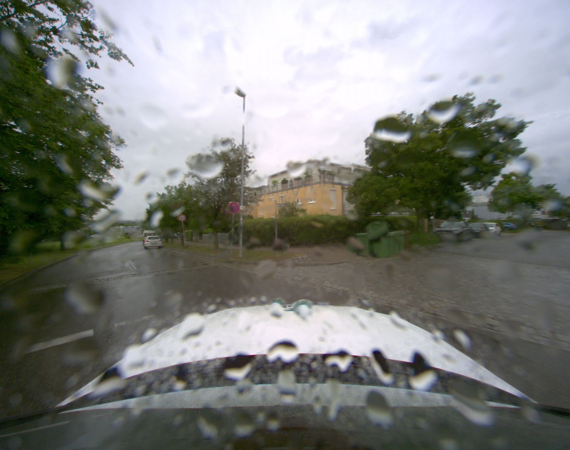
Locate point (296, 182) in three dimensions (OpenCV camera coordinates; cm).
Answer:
(89, -475, 2490)

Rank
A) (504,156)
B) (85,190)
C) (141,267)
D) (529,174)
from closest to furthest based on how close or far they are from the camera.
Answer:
(141,267) → (504,156) → (85,190) → (529,174)

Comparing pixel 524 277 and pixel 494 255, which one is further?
pixel 494 255

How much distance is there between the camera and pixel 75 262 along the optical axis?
12.5 metres

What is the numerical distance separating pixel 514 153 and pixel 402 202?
5291 millimetres

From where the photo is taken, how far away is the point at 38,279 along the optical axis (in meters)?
7.37

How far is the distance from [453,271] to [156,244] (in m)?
26.9

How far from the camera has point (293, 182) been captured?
28.5m

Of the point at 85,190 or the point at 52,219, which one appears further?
the point at 85,190

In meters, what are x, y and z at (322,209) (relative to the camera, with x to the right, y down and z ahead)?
(3.33, -1.41, 21.26)

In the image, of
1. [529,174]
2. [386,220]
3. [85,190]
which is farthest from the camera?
[529,174]

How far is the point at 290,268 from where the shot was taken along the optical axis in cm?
787

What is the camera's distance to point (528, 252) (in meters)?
11.1

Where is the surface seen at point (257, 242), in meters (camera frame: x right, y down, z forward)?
(-2.82, 1.63, 19.00)

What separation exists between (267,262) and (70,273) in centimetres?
767

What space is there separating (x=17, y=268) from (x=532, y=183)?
53.8 m

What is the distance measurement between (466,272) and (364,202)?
642cm

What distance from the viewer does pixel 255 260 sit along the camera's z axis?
353 inches

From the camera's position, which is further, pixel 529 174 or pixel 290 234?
pixel 529 174

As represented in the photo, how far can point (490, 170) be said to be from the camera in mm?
10483

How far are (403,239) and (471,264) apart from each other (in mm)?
3016

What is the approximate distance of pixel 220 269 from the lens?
797 cm

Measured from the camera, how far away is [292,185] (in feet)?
83.8
